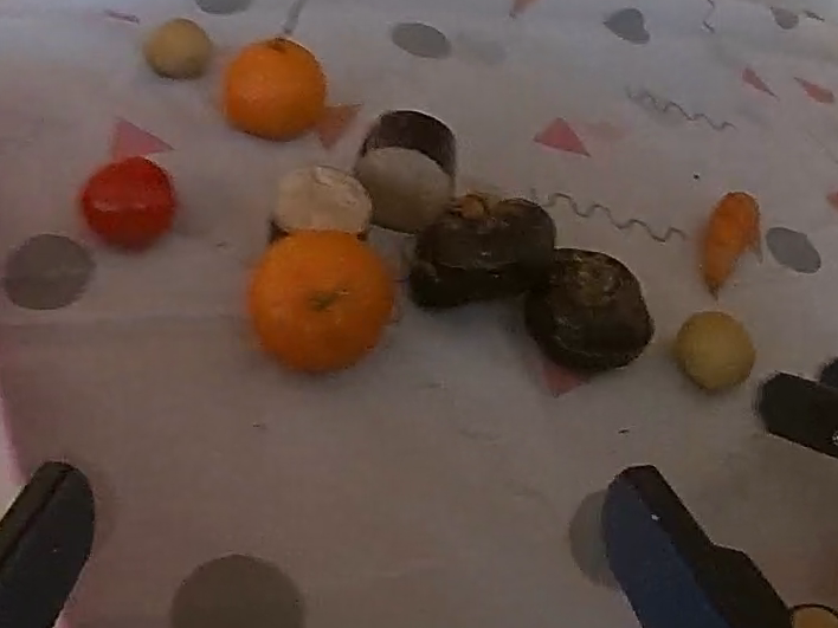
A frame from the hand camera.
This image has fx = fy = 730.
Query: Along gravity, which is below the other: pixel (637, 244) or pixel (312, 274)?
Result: Pixel (637, 244).
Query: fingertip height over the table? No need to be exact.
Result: 5 centimeters.
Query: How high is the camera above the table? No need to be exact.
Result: 17 centimeters.
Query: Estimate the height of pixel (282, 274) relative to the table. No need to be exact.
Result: 3 centimeters.
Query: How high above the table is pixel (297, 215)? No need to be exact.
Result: 2 centimeters.
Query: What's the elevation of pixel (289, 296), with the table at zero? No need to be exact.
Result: 3 centimeters.
